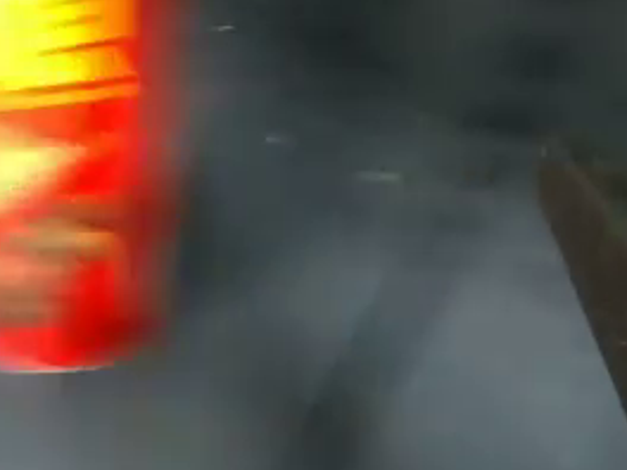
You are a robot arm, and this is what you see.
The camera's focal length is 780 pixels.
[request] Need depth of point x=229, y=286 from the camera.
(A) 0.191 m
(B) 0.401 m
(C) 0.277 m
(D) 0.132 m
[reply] C
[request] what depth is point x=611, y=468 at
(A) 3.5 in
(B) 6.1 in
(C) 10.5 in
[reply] C
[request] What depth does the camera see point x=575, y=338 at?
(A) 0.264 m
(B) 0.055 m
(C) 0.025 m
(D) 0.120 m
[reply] A
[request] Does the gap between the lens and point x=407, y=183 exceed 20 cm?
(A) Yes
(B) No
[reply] A
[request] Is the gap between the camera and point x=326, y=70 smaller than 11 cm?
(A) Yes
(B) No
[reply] B
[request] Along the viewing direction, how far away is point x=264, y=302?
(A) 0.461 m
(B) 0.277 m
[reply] B
